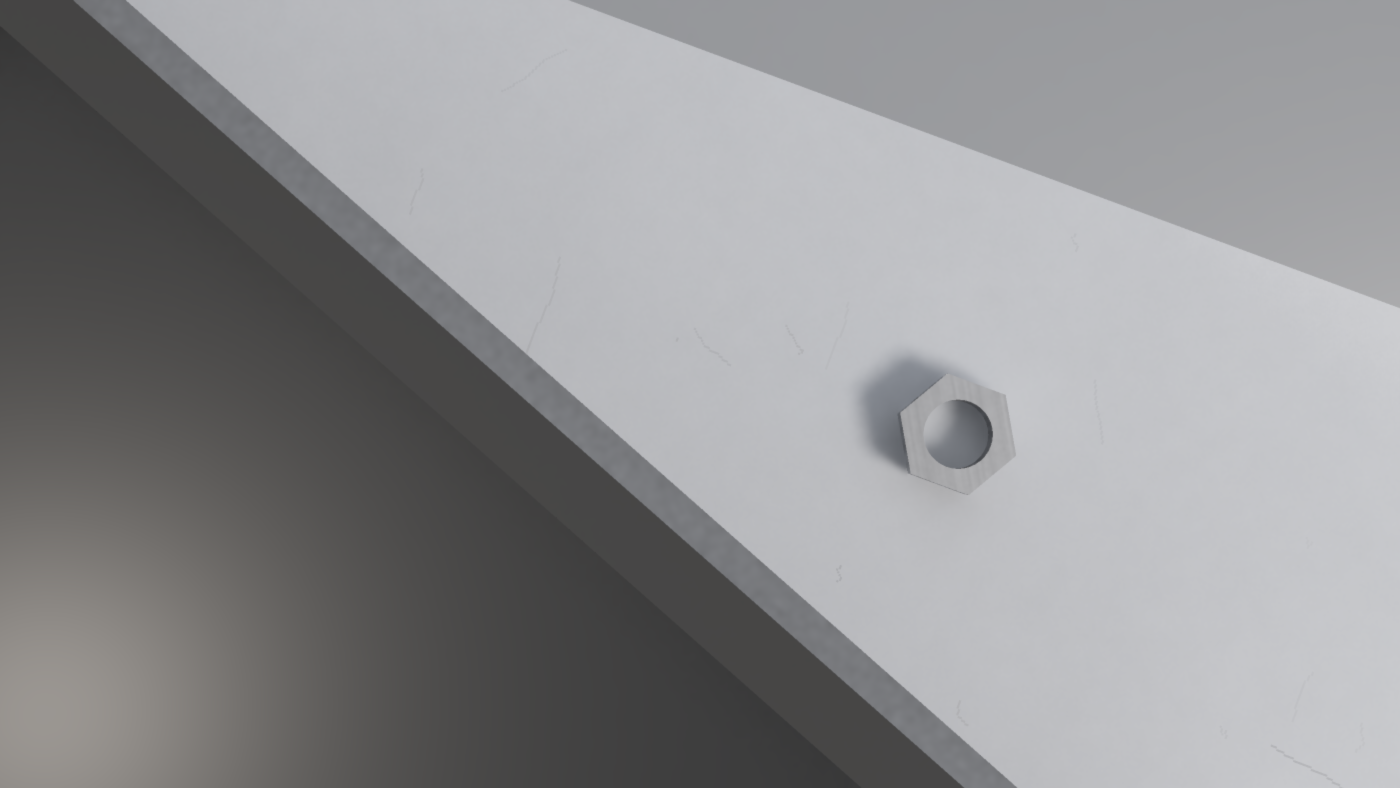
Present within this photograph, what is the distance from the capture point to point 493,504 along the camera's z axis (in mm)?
461

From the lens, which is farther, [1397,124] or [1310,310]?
[1397,124]

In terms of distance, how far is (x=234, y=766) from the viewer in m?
0.46

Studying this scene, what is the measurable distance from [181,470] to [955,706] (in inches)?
4.85

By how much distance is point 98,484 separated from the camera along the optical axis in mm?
462

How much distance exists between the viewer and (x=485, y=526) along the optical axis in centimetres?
46.1

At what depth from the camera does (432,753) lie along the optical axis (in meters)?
0.46

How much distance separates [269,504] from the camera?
46.2 cm

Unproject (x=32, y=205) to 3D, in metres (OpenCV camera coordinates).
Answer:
(-0.102, -0.029, 0.463)

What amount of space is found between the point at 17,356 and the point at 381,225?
0.06m

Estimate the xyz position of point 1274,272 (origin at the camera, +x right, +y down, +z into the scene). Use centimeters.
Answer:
(8.8, -1.9, 46.4)

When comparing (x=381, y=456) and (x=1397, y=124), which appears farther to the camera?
(x=1397, y=124)

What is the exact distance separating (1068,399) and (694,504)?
60 millimetres

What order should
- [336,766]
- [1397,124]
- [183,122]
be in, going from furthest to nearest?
[1397,124] > [336,766] > [183,122]

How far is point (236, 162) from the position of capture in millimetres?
295

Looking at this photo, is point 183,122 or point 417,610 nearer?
point 183,122

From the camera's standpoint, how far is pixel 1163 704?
0.46m

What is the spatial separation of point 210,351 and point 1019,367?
123 mm

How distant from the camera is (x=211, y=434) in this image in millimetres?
462

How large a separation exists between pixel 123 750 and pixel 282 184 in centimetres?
18.7

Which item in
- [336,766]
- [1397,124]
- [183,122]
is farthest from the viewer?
[1397,124]

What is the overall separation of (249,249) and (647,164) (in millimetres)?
62

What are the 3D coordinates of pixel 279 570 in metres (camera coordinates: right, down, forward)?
(-0.064, 0.027, 0.461)
